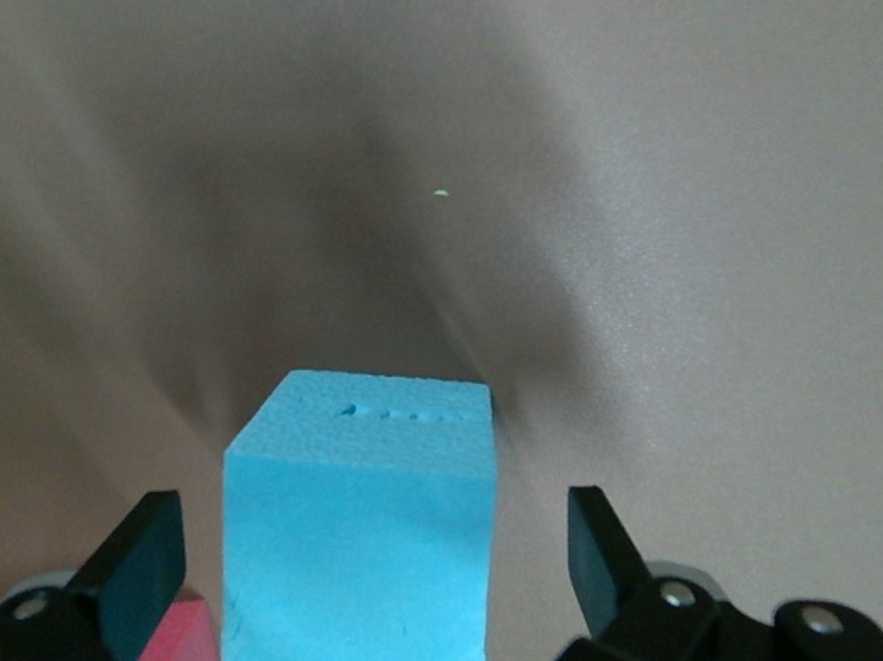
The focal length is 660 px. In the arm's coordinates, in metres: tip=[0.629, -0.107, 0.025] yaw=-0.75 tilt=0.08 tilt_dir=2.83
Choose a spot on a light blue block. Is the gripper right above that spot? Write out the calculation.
Light blue block: at (356, 518)
Going straight down, the gripper lands at: (377, 496)
Gap right in the picture ≈ 0.000 m
Gap up in the picture ≈ 0.013 m (as if seen from straight overhead; perspective puts the point's pixel below the landing spot)
Picture right, in the arm's axes = (cos(yaw), sin(yaw)) = (cos(-0.75), sin(-0.75)) = (0.732, -0.682)
Picture up, in the arm's axes = (-sin(yaw), cos(yaw)) = (0.682, 0.732)
Move = gap right × picture right + gap up × picture up = 0.000 × (0.732, -0.682) + 0.013 × (0.682, 0.732) = (0.009, 0.010) m
New position = tip + move = (0.629, -0.107) + (0.009, 0.010) = (0.638, -0.097) m
Length of the move = √(0.009² + 0.010²) = 0.013 m
Lined up (within 0.02 m)? 0.013 < 0.02, so yes
